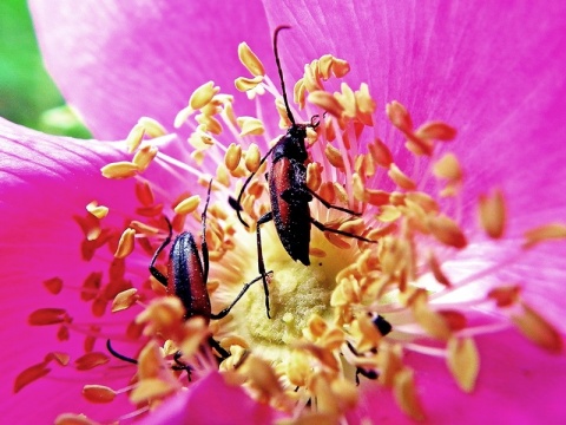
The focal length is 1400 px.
- Tell me which of the spot at 118,54 and the yellow anther at 464,361 sits nearer to the lens.
- The yellow anther at 464,361.
- Compute the depth of the dark red beetle at 289,191 in camera coordinates. Roughly is fine.
- 86 mm.
- Depth estimate for the spot at 518,63, please. Roughly is fine.
- 78 mm.
- Checking: how far is the spot at 533,103 from my camera right now? Roughly is fine.
- 77 mm.
- Say the depth of the spot at 349,154. Roughly is fine.
- 89 mm.
- Let me check the distance from the spot at 118,54 to the spot at 518,63. Roughly is fine.
- 33 mm.
